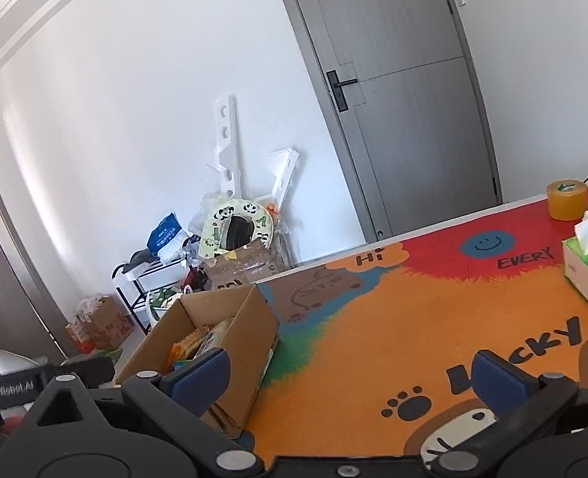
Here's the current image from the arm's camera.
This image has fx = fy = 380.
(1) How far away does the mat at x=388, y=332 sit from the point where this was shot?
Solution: The mat at x=388, y=332 sits 47.6 cm from the camera.
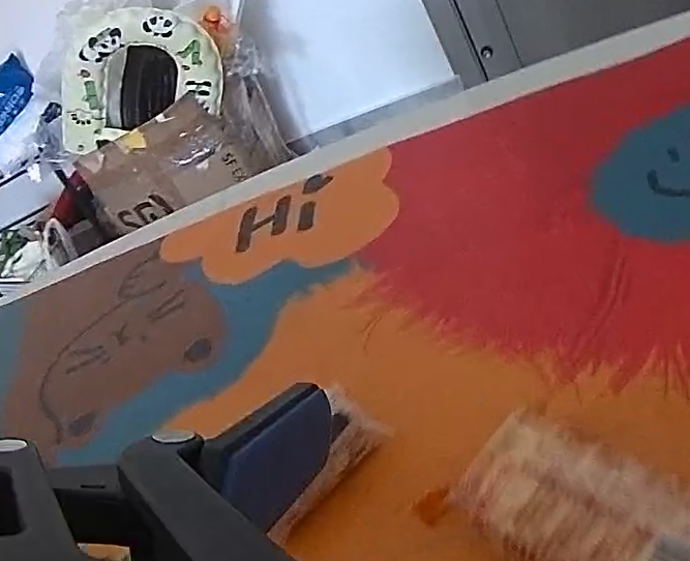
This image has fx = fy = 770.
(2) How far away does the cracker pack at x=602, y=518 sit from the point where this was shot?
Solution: The cracker pack at x=602, y=518 sits 17.0 cm from the camera.
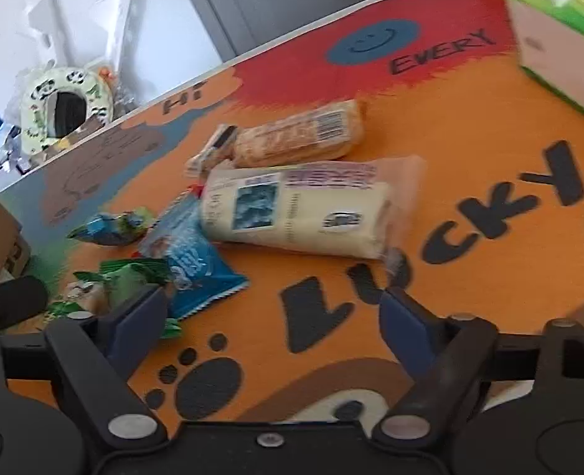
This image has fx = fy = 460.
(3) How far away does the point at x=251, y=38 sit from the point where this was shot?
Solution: The point at x=251, y=38 sits 179.8 cm from the camera.
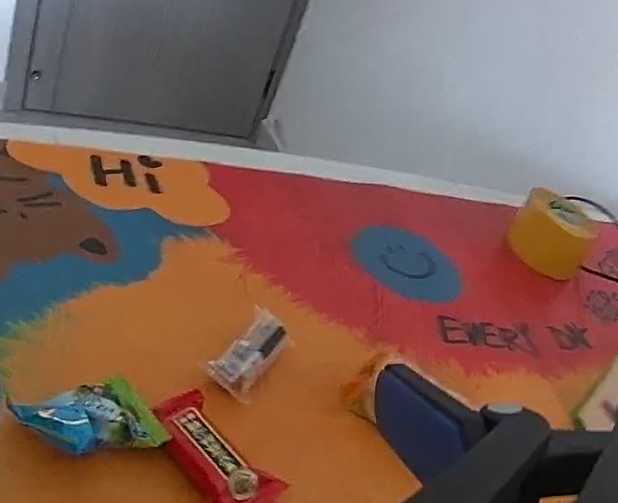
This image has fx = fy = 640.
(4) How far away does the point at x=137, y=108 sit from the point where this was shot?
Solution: The point at x=137, y=108 sits 193.3 cm from the camera.
